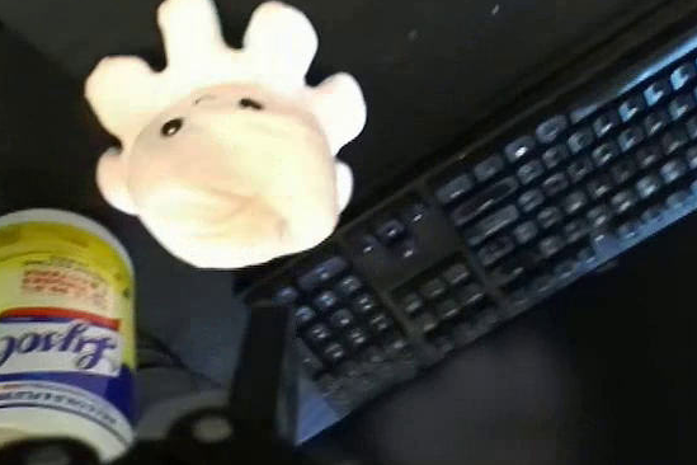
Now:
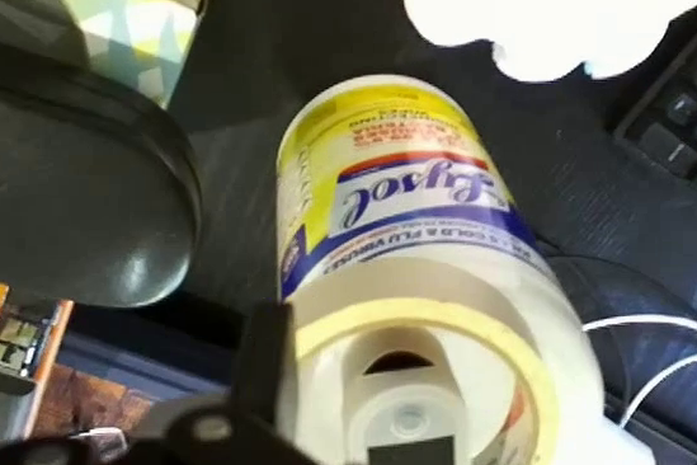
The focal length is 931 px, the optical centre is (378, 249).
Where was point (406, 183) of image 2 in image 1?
[46, 342]
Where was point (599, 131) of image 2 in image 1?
[229, 290]
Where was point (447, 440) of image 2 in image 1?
out of view
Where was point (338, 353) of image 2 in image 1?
out of view
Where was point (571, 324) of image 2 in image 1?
out of view
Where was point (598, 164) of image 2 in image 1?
[222, 311]
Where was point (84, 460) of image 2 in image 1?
on the gripper
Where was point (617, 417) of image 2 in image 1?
out of view
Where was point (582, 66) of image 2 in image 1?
hidden
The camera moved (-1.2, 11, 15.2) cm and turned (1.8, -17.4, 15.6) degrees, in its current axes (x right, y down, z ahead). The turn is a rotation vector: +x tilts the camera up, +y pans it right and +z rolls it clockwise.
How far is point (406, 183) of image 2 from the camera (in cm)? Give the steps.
Match in image 1: (46, 342)
Lens distortion: small
Without the rotation = (46, 342) rotated by (-1.8, 17.4, -15.6) degrees = (376, 410)
Parallax in y = 410 − 183 = 227 px
Pixels from centre = 410 − 249 = 161 px
Depth = (focal length × move down − pixels from centre × move ahead) ÷ parallax = (931 × 11 − 161 × 15.2) ÷ 227 = (10241 − 2447.2) ÷ 227 = 7793.8 ÷ 227 = 34.3 cm
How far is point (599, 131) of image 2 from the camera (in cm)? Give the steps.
Match in image 1: (229, 290)
Lens distortion: small
Without the rotation = (229, 290) rotated by (-1.8, 17.4, -15.6) degrees = (531, 319)
Parallax in y = 319 − 131 = 188 px
Pixels from centre = 319 − 249 = 70 px
Depth = (focal length × move down − pixels from centre × move ahead) ÷ parallax = (931 × 11 − 70 × 15.2) ÷ 188 = (10241 − 1064) ÷ 188 = 9177 ÷ 188 = 48.8 cm
